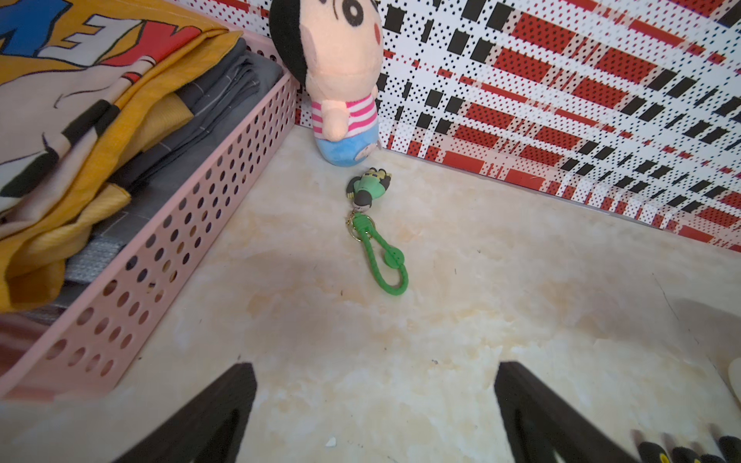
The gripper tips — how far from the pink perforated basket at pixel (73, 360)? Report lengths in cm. 15.4 cm
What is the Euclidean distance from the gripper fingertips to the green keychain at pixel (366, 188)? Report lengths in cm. 22.1 cm
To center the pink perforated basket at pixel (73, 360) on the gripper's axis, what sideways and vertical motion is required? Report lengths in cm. left: 15.0 cm; down: 2.5 cm
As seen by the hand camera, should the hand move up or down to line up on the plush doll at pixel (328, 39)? up
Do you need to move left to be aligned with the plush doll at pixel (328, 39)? yes
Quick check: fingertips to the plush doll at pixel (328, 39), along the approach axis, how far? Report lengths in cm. 19.4 cm
